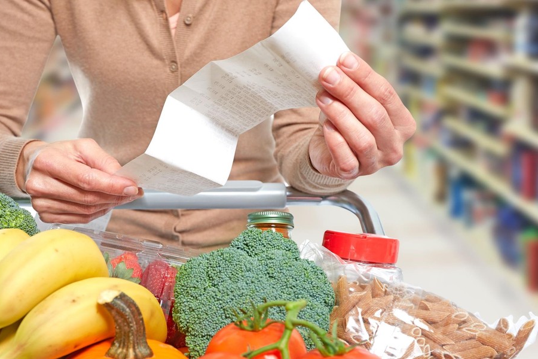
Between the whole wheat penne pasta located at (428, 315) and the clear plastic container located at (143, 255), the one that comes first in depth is the whole wheat penne pasta.
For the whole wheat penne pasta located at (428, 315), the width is 1.1 centimeters.
